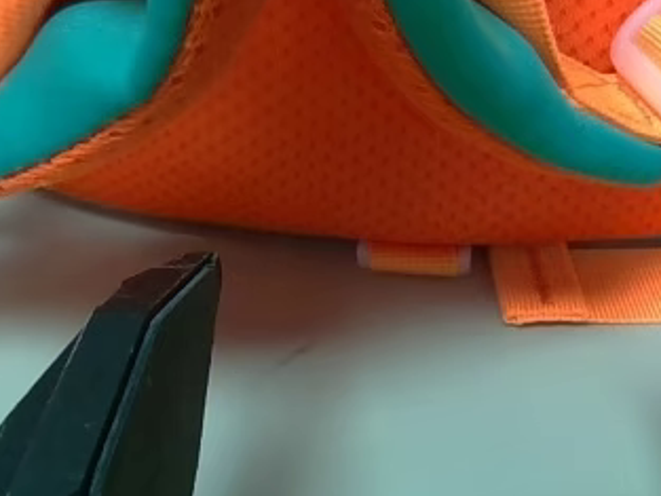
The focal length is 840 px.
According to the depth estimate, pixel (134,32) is 4.6 inches from the camera.
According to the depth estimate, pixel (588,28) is 5.9 inches from the camera.
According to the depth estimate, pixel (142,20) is 4.6 inches from the camera.
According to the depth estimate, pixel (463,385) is 6.3 inches from the camera.
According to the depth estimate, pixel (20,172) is 5.3 inches from the camera.
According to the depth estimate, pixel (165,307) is 4.2 inches from the camera.
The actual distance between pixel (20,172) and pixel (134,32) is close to 1.3 inches.
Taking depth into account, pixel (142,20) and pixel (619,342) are 4.4 inches apart.
